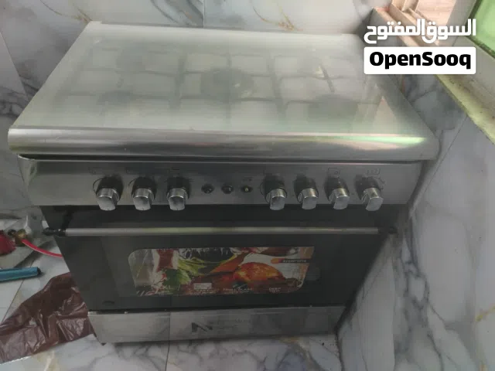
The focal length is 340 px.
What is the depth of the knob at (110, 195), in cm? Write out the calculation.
Endpoints: (109, 175), (109, 211)
Real size ≈ 7.4 cm
Size in pixels = 211 - 175 = 36 px
Depth = focal length × real size / size in pixels = 340 × 7.4 / 36 = 69.9 cm
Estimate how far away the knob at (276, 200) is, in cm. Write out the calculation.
Endpoints: (276, 188), (276, 210)
Real size ≈ 4.8 cm
Size in pixels = 210 - 188 = 22 px
Depth = focal length × real size / size in pixels = 340 × 4.8 / 22 = 74.2 cm
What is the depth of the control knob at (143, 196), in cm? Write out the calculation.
Endpoints: (143, 176), (143, 210)
Real size ≈ 7.2 cm
Size in pixels = 210 - 176 = 34 px
Depth = focal length × real size / size in pixels = 340 × 7.2 / 34 = 72.0 cm
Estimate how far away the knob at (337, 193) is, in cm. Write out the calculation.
Endpoints: (331, 176), (343, 209)
Real size ≈ 7.8 cm
Size in pixels = √((343 - 331)² + (209 - 176)²) = 35 px
Depth = focal length × real size / size in pixels = 340 × 7.8 / 35 = 75.8 cm
